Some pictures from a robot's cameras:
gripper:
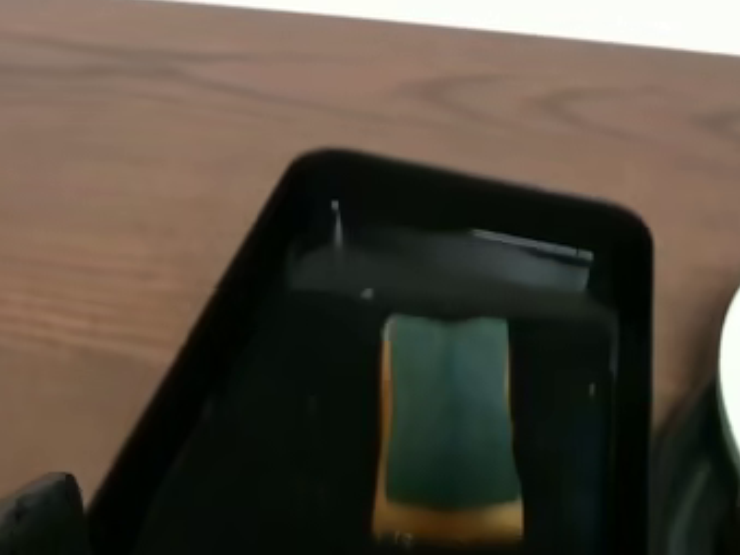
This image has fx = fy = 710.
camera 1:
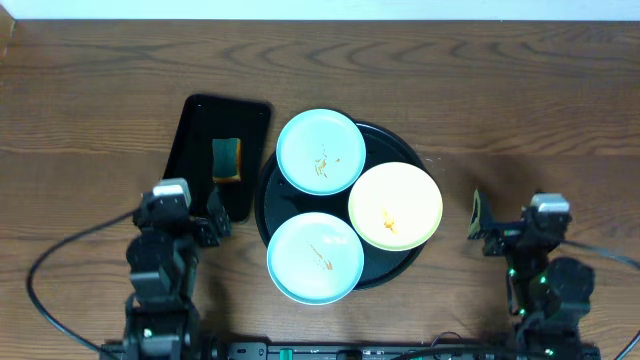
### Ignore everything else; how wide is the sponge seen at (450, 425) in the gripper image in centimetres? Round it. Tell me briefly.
The sponge seen at (450, 425) in the gripper image: about 5 cm.

